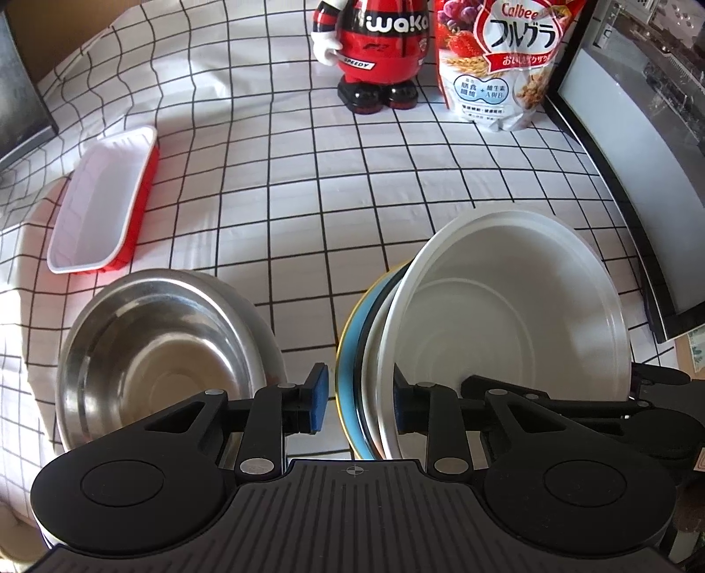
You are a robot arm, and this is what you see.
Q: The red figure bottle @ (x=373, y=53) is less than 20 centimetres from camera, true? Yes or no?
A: No.
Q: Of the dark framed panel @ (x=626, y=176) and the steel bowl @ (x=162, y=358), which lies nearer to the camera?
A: That would be the steel bowl.
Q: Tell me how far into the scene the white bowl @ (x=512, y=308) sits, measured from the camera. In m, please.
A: Estimated at 0.177 metres.
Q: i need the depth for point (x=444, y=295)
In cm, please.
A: Roughly 17.2 centimetres.
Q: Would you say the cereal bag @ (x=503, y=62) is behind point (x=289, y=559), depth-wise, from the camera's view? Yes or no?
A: Yes.
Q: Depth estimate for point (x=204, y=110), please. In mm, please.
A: Depth: 311 millimetres.
